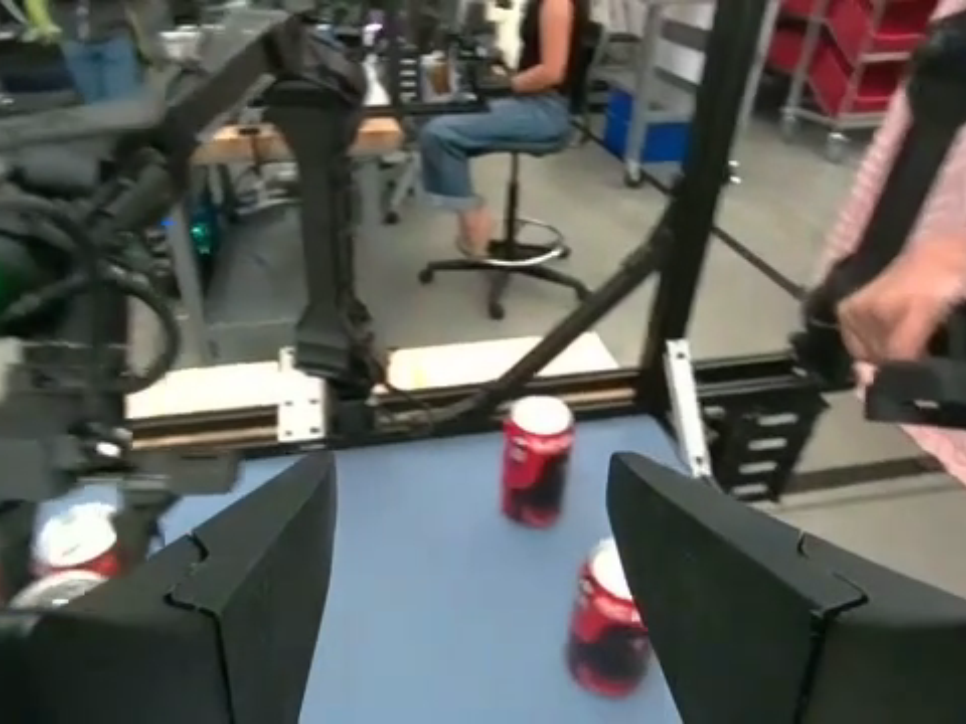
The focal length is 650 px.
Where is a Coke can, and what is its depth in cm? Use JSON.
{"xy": [610, 650], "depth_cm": 47.8}
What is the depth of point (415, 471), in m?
0.728
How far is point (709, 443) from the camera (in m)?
0.835
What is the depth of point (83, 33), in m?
2.823
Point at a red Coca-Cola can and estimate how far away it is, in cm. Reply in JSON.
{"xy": [538, 425], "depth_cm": 60.4}
